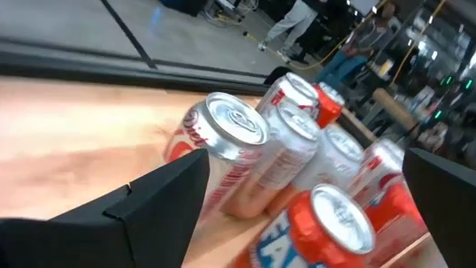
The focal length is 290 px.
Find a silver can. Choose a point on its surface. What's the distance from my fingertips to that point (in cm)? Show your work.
Where the fingertips would meet: pixel (307, 161), depth ≈ 11.0 cm
Silver can: pixel (292, 89), depth ≈ 39.1 cm
Ahead = object depth - fingertip depth = 39.1 - 11.0 = 28.1 cm
Right of the fingertips ≈ 0.6 cm
Down from the fingertips ≈ -4.9 cm
Distance = √(ahead² + right² + down²) = √(28.1² + 0.6² + (-4.9)²) = 28.5 cm
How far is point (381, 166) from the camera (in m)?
0.421
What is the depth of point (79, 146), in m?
0.239
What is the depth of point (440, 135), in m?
0.559
